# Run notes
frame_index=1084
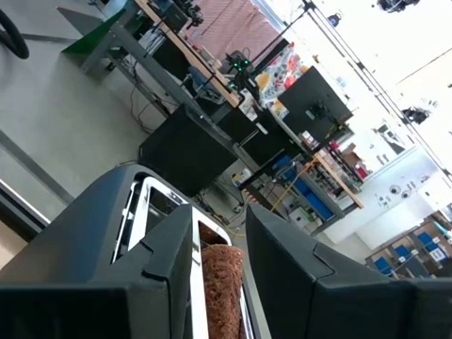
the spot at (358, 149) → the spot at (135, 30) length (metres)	3.0
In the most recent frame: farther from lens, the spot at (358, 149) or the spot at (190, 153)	spot at (358, 149)
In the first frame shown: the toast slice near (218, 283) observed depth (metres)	0.2
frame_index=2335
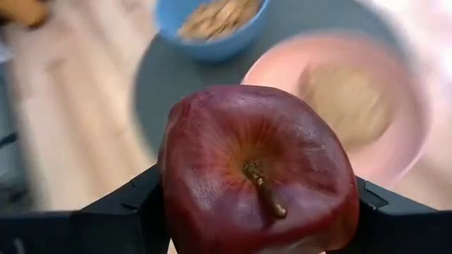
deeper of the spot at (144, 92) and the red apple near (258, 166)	spot at (144, 92)
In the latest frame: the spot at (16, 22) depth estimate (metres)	0.5
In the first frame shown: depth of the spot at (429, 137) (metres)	3.9
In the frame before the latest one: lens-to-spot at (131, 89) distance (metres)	3.3
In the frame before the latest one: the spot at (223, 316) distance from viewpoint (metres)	0.2
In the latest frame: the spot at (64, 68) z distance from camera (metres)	0.4
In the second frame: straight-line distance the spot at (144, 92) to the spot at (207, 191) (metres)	0.3
